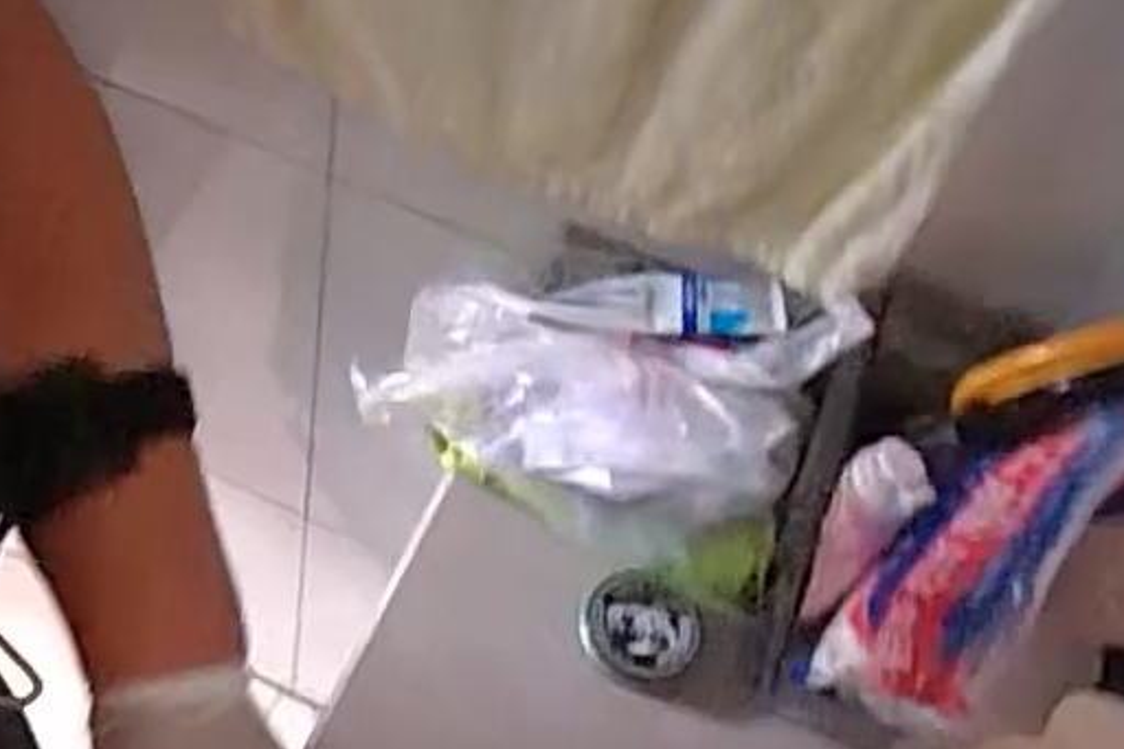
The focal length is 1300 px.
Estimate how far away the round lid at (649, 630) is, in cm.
57.3
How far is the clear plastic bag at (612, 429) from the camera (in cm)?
59.0
